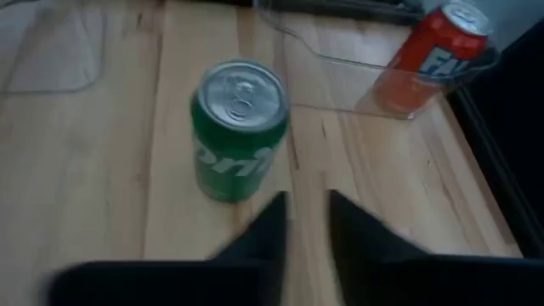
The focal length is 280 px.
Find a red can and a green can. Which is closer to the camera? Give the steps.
Red can: pixel (446, 42), depth ≈ 26.6 cm
Green can: pixel (239, 103), depth ≈ 16.6 cm
Compare the depths: 16.6 < 26.6
Closer: green can
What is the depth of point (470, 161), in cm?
34.7
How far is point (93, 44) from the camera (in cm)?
31.2
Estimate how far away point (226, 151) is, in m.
0.171
